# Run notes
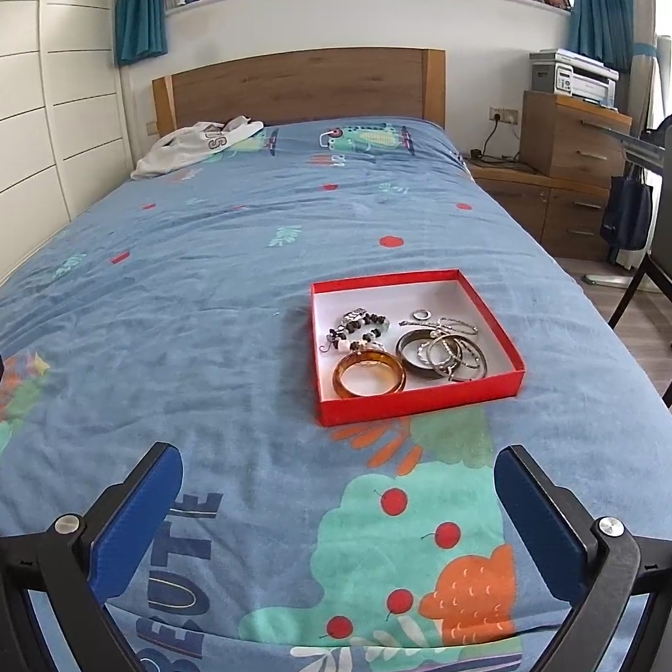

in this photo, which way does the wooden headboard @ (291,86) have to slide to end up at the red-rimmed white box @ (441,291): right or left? right
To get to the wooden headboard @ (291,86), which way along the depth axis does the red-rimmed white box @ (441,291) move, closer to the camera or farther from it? farther
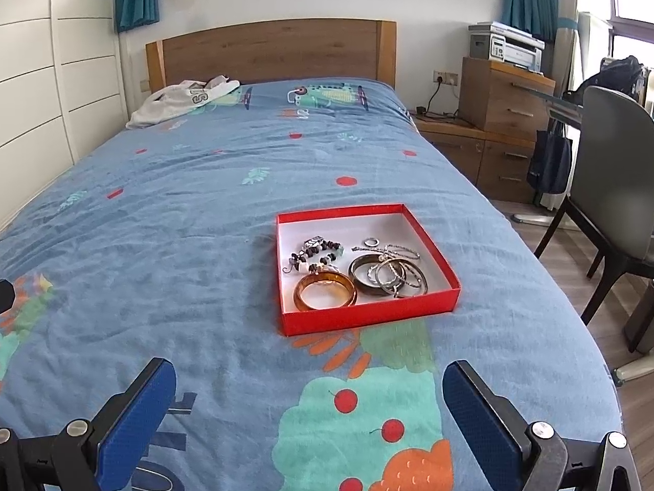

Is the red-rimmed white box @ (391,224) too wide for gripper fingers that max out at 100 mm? Yes
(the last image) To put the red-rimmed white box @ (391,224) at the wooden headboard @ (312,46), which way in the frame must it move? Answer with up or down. up
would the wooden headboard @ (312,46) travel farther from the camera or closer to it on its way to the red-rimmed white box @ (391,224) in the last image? closer
